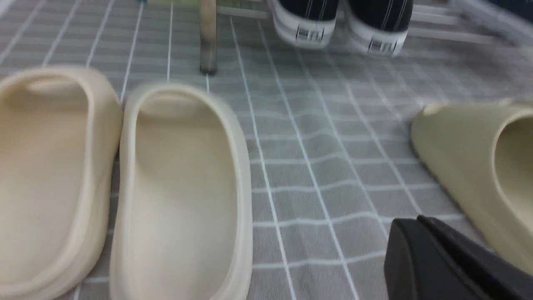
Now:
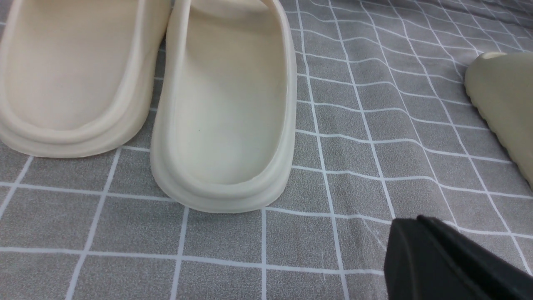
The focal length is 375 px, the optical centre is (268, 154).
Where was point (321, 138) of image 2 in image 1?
[280, 228]
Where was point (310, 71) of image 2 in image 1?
[264, 155]
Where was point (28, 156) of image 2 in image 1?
out of view
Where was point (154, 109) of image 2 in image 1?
[111, 231]
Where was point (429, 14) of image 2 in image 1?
[371, 73]
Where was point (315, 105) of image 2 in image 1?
[272, 192]
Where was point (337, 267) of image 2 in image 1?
out of view
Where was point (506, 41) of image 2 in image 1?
[448, 83]
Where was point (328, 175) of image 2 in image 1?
[290, 267]
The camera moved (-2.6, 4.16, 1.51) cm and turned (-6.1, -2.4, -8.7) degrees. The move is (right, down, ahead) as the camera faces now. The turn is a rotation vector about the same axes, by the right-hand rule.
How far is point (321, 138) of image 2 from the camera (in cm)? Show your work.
In image 1: (280, 228)
Lens distortion: small
Without the rotation = (280, 228) rotated by (6.1, 2.4, 8.7) degrees = (287, 190)
Disparity in y = 190 - 138 = 52 px
Pixels from centre = 190 - 154 = 36 px
Depth = (focal length · move down - pixels from centre · move ahead) / disparity = (375 · 4.16 - 36 · 1.51) / 52 = (1560 - 54.36) / 52 = 1505.64 / 52 = 29.0 cm
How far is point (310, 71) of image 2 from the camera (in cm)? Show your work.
In image 1: (264, 155)
Lens distortion: small
Without the rotation = (264, 155) rotated by (6.1, 2.4, 8.7) degrees = (283, 116)
Disparity in y = 116 - 71 = 45 px
Pixels from centre = 116 - 154 = -38 px
Depth = (focal length · move down - pixels from centre · move ahead) / disparity = (375 · 4.16 - (-38) · 1.51) / 45 = (1560 - (-57.38)) / 45 = 1617.38 / 45 = 35.9 cm
